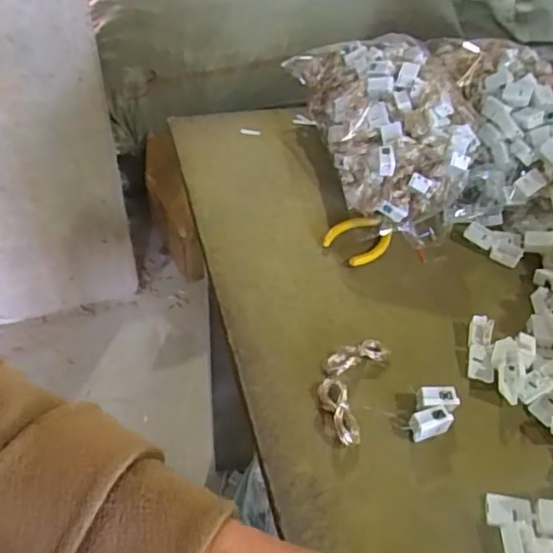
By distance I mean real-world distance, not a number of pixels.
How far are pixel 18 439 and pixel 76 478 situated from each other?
34mm

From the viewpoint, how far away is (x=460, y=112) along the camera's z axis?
55.3 centimetres

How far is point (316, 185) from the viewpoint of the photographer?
576mm

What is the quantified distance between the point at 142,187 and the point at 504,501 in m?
1.271

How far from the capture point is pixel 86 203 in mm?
1127

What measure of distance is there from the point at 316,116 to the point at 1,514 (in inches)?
20.73

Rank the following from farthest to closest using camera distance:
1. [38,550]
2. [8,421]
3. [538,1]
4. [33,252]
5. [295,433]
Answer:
[538,1]
[33,252]
[295,433]
[8,421]
[38,550]

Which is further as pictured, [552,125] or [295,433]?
[552,125]

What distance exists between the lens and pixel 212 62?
4.036ft

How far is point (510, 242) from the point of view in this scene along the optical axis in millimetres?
517

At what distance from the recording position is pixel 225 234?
51.4 cm

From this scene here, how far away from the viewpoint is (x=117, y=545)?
0.747 feet

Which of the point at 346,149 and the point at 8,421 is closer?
the point at 8,421

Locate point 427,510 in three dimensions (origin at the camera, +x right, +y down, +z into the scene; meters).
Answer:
(0.094, 0.146, 0.349)

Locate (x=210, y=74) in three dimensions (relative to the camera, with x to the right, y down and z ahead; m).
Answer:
(-0.147, -0.451, 1.247)

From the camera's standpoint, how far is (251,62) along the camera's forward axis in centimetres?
124.2

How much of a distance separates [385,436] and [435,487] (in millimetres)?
44

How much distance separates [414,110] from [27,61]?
2.215ft

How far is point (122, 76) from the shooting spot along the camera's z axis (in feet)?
3.997

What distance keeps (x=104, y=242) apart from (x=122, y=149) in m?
0.257

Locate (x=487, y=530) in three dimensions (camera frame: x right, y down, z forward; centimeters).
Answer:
(12.9, 15.5, 34.2)

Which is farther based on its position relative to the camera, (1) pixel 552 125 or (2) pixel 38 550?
(1) pixel 552 125

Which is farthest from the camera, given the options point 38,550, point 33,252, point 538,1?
point 538,1
